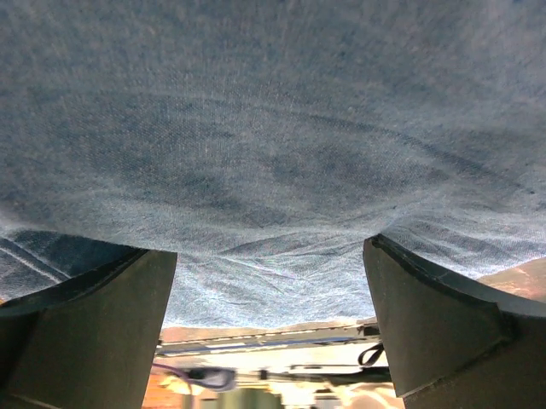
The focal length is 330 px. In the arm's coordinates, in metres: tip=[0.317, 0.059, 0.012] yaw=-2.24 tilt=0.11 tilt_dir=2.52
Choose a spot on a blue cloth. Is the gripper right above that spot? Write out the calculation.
Blue cloth: at (247, 136)
Where the gripper would land: (268, 243)
Offset right in the image: about -0.006 m
Offset up in the image: about 0.068 m
Image right, in the arm's axes = (cos(yaw), sin(yaw)) = (cos(-2.24), sin(-2.24)) = (-0.620, -0.784)
Image up, in the arm's axes = (-sin(yaw), cos(yaw)) = (0.784, -0.620)
Move = offset right * image right + offset up * image up = -0.006 * (-0.620, -0.784) + 0.068 * (0.784, -0.620) = (0.057, -0.037) m
Target = tip + move = (0.317, 0.059) + (0.057, -0.037) = (0.374, 0.022) m
Distance to move = sqrt(0.057^2 + (-0.037)^2) = 0.068 m
Lined up (within 0.02 m)? 0.068 >= 0.02, so no
